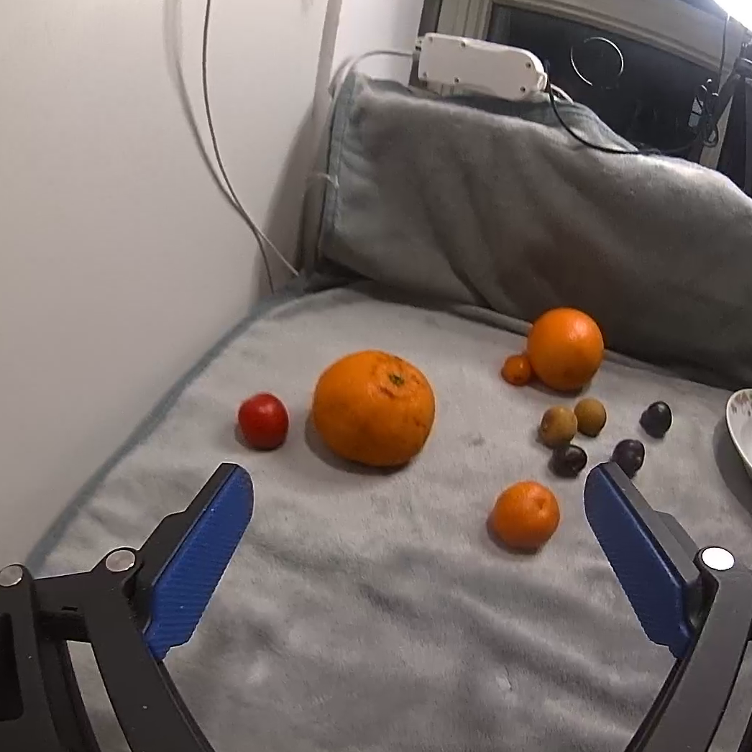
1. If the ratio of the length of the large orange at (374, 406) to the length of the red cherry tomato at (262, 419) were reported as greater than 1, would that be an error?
no
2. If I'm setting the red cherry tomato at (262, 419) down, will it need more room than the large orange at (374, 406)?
no
